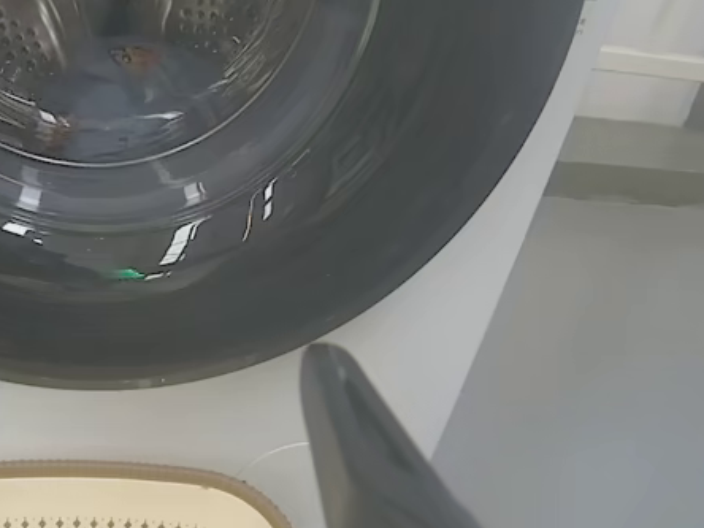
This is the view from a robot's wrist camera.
The spot at column 232, row 359 sits 0.462 metres from the camera.
In this image, the depth of the clothes at column 107, row 99 is roughly 0.433 metres.
Seen from the camera, the spot at column 650, row 405 lies at a depth of 0.978 metres.
The z-distance from the camera to the spot at column 68, row 479 is 0.498 metres.
The spot at column 181, row 363 sits 0.453 metres from the camera.
From the viewpoint of this photo, the spot at column 700, row 32 is 1.553 metres away.
